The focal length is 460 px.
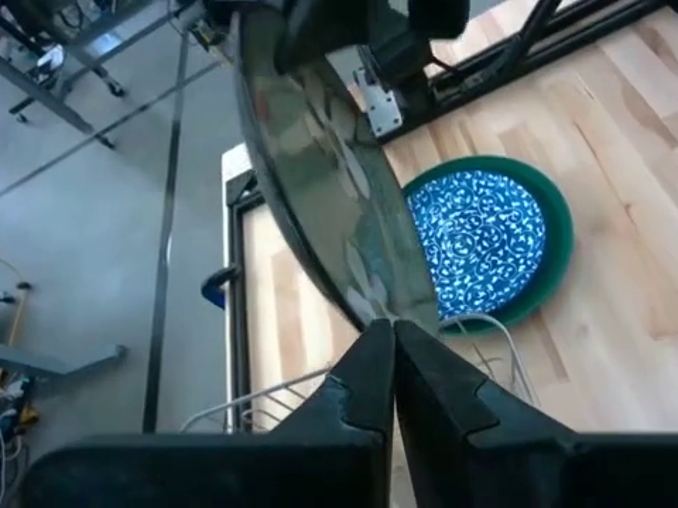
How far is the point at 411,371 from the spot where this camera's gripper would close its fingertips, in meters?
0.03

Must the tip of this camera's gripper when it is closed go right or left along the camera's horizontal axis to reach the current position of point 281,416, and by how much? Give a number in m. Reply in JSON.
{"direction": "left", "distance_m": 0.089}

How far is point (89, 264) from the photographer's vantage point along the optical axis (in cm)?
254.6

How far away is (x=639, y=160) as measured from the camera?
0.54m

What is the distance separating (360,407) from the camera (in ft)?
0.21

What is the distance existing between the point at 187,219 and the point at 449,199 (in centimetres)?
195.4

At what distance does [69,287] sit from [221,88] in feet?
4.64

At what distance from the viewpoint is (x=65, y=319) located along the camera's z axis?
2419mm

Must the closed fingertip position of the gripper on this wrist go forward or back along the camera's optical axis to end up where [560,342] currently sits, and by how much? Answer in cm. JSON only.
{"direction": "forward", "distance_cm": 37.9}

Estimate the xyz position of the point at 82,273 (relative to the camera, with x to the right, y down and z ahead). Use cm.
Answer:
(-140.5, 10.5, 253.2)

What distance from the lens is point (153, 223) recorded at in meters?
2.45

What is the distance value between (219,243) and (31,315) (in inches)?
51.02

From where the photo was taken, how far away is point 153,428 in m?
1.82

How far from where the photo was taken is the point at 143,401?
1914 millimetres

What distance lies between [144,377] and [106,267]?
2.567 feet

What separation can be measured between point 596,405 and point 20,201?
380.2 centimetres

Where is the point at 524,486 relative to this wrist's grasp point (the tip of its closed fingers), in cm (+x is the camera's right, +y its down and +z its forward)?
(0.5, 0.3, -6.5)

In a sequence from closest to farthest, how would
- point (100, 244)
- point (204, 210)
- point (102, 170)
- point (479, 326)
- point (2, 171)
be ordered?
point (479, 326), point (204, 210), point (100, 244), point (102, 170), point (2, 171)

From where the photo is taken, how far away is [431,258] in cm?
58.3

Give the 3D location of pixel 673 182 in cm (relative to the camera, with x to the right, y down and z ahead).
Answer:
(37.9, -8.1, 50.5)

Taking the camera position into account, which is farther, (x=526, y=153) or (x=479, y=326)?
(x=526, y=153)

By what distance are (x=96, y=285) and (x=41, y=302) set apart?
0.43 metres

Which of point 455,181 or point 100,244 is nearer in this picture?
point 455,181

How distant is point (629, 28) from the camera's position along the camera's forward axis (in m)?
0.62

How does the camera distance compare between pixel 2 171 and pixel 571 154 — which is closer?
pixel 571 154

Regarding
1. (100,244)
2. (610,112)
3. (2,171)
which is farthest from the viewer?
(2,171)

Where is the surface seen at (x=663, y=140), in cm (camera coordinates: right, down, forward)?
(38.6, -13.6, 53.1)
